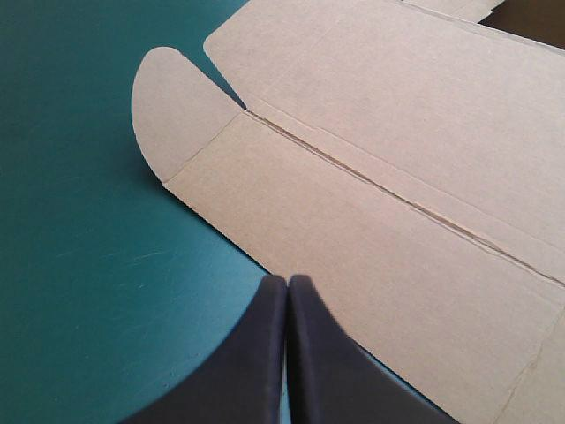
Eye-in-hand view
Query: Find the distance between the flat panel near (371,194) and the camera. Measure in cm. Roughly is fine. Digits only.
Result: 33
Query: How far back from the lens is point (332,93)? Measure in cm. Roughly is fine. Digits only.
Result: 39
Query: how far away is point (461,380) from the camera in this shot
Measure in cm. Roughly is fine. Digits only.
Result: 25
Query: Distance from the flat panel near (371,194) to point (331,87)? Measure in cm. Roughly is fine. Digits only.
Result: 12
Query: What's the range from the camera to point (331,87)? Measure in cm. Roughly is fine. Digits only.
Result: 40
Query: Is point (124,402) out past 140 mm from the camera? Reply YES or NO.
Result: YES.
